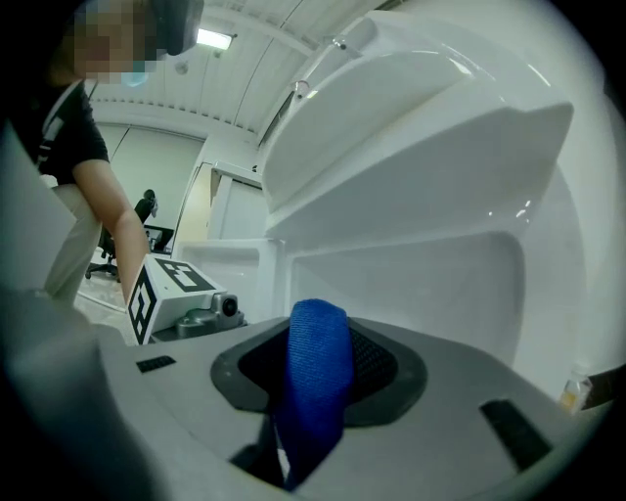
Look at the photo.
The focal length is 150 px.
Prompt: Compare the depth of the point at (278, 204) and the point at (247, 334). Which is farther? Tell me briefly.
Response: The point at (278, 204).

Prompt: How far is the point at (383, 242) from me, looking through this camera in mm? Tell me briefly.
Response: Estimated at 102 mm.

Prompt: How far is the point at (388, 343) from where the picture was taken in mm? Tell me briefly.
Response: Around 61 mm.

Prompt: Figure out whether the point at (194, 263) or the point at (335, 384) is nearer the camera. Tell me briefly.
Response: the point at (335, 384)

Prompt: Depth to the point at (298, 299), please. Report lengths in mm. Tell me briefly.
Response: Roughly 214 mm from the viewpoint.

